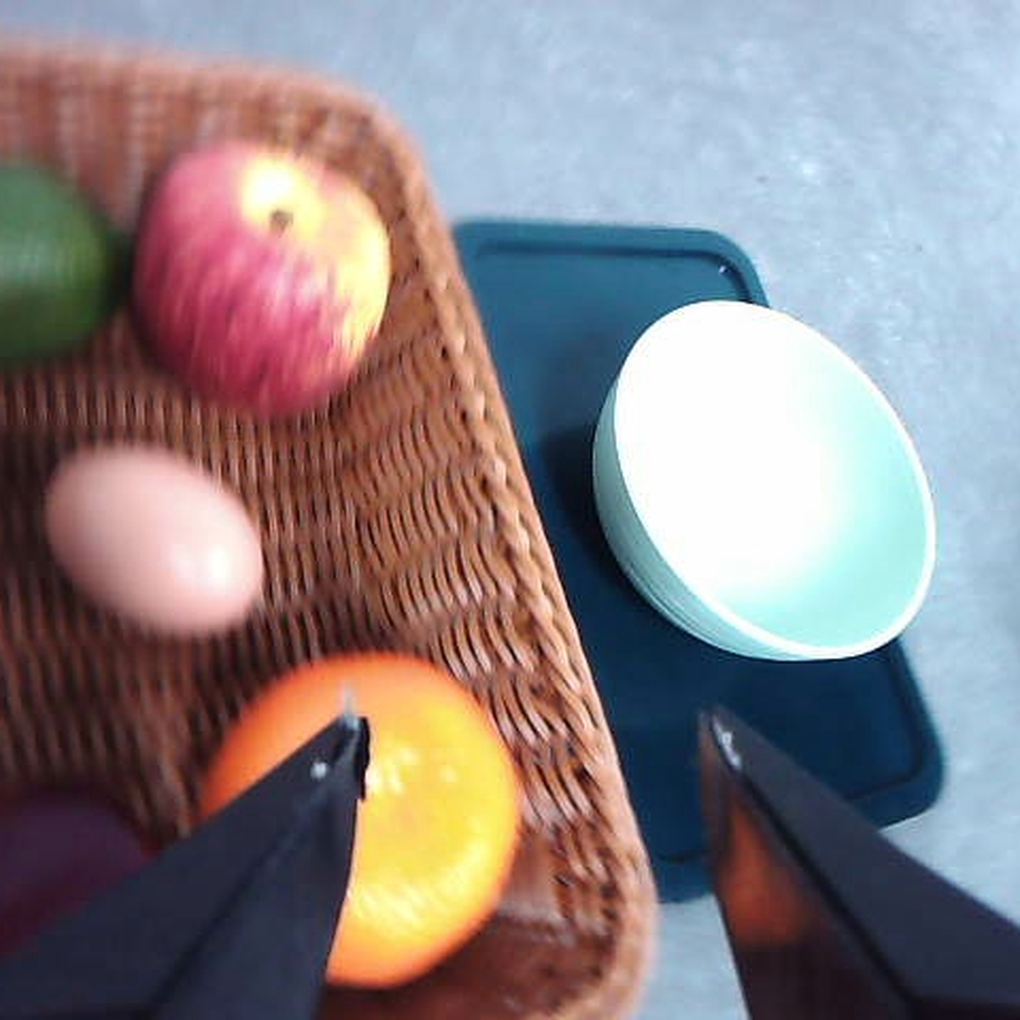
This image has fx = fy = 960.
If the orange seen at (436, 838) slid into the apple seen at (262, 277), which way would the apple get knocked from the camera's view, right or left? left
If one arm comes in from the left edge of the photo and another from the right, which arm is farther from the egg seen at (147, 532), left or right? right
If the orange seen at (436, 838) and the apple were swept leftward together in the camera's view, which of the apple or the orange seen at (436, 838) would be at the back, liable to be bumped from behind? the orange
